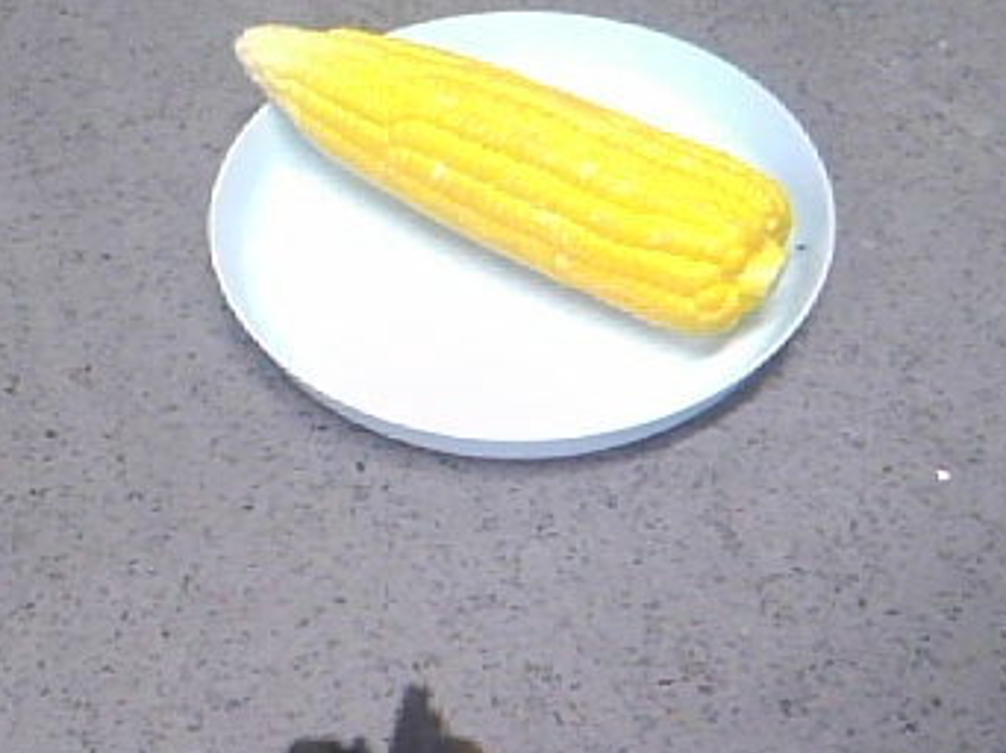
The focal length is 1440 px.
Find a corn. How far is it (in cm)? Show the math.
Location: (645, 219)
Endpoints: (475, 239), (538, 84)
Apparent size = sqrt((538 - 475)^2 + (239 - 84)^2) = 167 px
True size: about 4.6 cm
Distance = focal length * true size / apparent size = 1440 * 4.6 / 167 = 39.7 cm
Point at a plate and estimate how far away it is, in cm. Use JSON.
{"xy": [398, 322], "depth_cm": 41.7}
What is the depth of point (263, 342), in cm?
39.3
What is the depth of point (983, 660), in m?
0.348
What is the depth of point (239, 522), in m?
0.383
